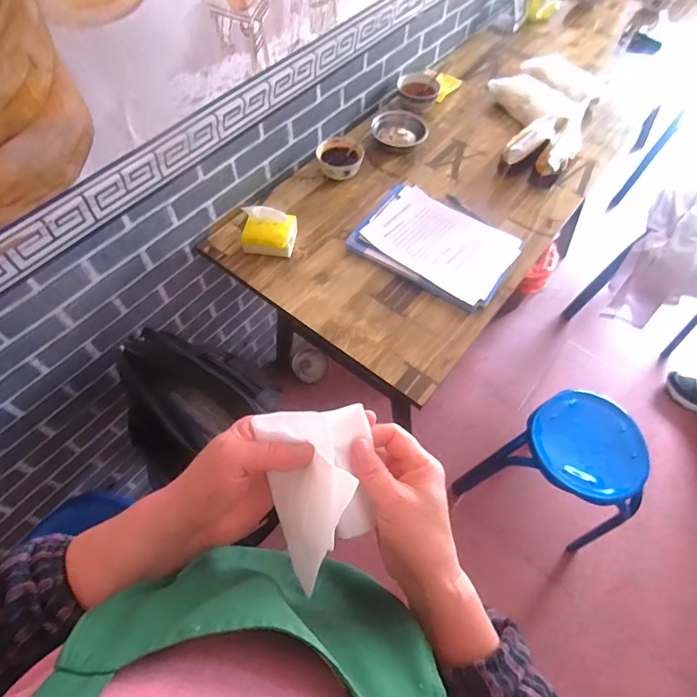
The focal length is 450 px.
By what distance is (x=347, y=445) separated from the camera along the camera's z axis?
1.139ft

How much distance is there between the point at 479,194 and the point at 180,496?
100.8 centimetres

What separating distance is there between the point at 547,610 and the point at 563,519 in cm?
25.9

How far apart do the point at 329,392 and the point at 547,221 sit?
91.3 cm

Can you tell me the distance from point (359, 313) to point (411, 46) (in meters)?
0.808

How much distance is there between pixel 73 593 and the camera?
0.293 metres

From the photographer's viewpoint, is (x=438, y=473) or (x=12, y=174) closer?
(x=438, y=473)

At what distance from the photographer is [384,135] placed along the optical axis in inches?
45.38

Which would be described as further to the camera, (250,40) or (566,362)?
(566,362)

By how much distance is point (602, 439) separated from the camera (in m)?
1.082

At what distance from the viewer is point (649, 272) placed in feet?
4.556

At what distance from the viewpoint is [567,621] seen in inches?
49.74

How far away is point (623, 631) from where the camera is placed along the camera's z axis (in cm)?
123.9

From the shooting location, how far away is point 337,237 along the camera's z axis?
1.006 meters

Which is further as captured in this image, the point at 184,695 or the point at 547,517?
the point at 547,517

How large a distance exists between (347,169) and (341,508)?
944 mm

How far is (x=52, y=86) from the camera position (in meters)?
0.617

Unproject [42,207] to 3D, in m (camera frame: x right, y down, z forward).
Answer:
(-0.476, -0.220, 0.695)

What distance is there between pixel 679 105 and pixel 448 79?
1.349 meters

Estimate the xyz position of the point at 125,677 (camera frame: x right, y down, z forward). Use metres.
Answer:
(-0.110, 0.162, 0.220)

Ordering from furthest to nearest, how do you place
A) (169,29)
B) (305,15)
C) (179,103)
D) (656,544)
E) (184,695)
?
(656,544), (305,15), (179,103), (169,29), (184,695)

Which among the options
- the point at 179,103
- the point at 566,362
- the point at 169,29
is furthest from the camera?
the point at 566,362

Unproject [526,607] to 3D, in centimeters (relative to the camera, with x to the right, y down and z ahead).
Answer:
(52.5, 76.4, 131.6)
